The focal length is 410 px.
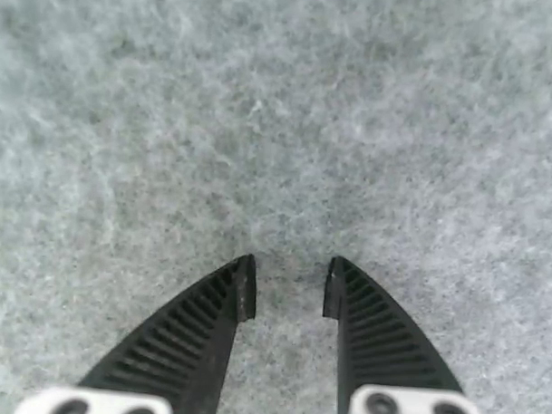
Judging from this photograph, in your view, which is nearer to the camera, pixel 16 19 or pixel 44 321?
pixel 16 19

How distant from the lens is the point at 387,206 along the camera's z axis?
11.0 cm

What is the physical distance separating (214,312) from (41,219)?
0.053 m

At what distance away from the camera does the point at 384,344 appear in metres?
0.091

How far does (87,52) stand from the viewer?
96 millimetres

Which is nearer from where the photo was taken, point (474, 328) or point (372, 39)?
point (372, 39)

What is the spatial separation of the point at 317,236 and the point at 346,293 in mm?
17

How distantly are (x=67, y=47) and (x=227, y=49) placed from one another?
38 mm

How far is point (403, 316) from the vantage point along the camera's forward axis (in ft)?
0.321

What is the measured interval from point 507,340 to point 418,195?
0.054m

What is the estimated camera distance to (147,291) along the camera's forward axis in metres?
0.115

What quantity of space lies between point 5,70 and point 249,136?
6.0 centimetres

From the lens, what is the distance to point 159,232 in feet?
0.362

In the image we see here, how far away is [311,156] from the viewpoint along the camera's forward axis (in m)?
0.105

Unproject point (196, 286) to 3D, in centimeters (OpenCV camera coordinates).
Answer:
(-1.9, 1.9, 10.0)

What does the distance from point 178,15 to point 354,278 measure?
7.8cm

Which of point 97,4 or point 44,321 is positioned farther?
point 44,321

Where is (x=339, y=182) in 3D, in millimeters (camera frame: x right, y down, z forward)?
(17, -6, 107)

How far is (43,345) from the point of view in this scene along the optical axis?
11.7cm

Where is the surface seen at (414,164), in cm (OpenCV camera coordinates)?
(3.6, -1.1, 10.7)

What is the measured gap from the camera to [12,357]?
4.63 inches
